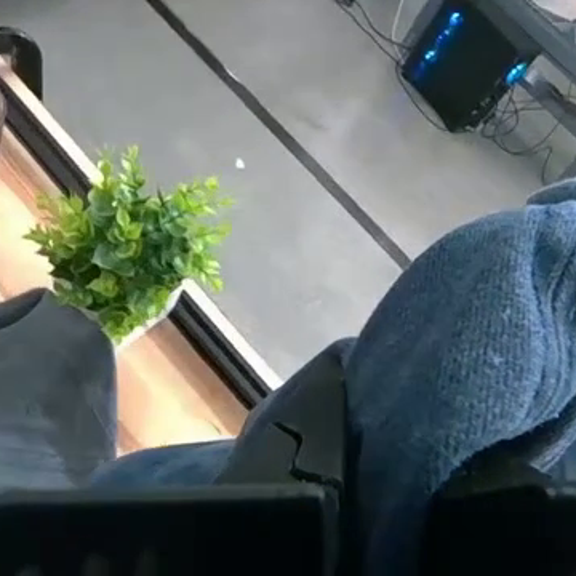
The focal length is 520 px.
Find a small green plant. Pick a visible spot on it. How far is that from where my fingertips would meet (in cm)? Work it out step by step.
Where the fingertips would meet: pixel (357, 379), depth ≈ 10.9 cm
Small green plant: pixel (130, 240), depth ≈ 29.9 cm
Ahead = object depth - fingertip depth = 29.9 - 10.9 = 19.0 cm
Right of the fingertips ≈ -11.3 cm
Down from the fingertips ≈ -4.7 cm
Distance = sqrt(ahead^2 + right^2 + down^2) = sqrt(19.0^2 + (-11.3)^2 + (-4.7)^2) = 22.6 cm
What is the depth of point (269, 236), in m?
1.73
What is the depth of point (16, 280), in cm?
41.3
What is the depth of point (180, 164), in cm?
172.4
